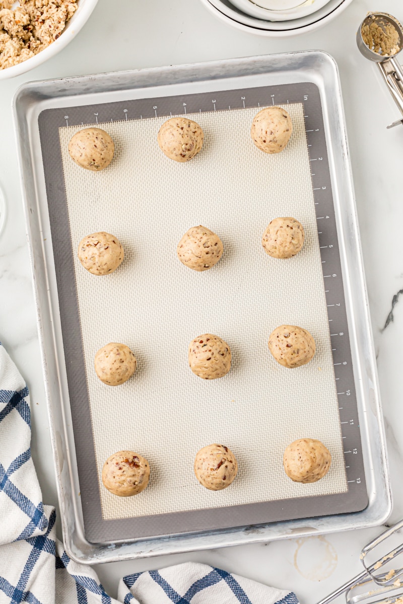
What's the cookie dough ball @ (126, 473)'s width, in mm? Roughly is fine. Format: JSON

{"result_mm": 39}

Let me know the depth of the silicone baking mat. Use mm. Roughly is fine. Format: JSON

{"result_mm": 622}

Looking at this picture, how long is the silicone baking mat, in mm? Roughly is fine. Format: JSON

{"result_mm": 371}

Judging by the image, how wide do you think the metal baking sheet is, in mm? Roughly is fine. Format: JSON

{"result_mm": 256}

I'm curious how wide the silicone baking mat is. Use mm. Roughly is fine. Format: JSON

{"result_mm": 239}

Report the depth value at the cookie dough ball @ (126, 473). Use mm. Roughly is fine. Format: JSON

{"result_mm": 589}

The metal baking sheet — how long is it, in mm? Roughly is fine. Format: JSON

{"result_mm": 404}

